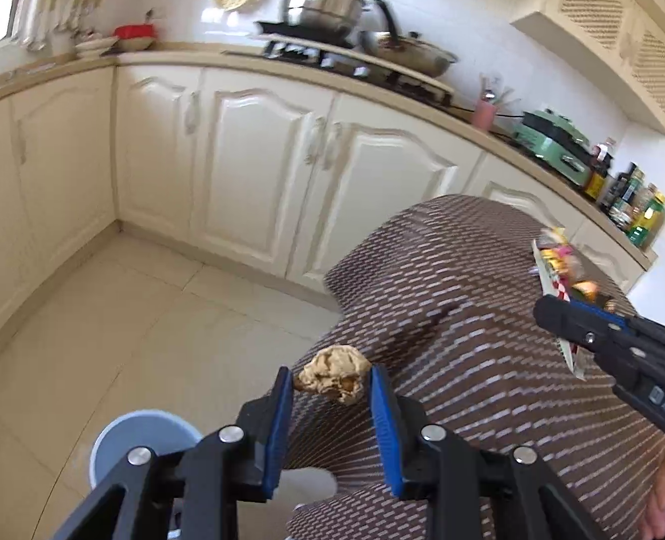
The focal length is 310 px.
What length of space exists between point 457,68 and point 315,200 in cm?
84.7

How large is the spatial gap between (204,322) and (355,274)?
68.1cm

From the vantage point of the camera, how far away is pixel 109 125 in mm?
834

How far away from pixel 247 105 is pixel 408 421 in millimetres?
889

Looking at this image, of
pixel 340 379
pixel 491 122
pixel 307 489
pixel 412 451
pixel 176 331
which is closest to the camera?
pixel 412 451

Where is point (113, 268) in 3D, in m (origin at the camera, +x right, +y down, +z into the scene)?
(-0.861, -0.025, 0.996)

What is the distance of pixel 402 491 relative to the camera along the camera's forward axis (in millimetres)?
61

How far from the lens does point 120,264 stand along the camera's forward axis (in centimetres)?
102.4

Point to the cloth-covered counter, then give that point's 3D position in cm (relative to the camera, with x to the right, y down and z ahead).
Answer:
(503,364), at (10.9, 5.8, 16.9)

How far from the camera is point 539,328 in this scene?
209 millimetres

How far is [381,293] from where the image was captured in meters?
0.28

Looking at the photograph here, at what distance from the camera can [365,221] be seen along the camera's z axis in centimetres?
90.4

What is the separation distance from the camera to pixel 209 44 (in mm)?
1089

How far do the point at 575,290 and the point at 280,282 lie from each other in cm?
99.1

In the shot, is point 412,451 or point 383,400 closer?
point 412,451

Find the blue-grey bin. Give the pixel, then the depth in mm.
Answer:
(141,438), 477 mm

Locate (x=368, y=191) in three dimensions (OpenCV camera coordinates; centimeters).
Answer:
(10.2, -22.1, 85.1)

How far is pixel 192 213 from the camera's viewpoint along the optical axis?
101.7cm

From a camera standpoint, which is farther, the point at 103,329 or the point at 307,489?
the point at 103,329

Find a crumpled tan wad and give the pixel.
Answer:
[333,374]
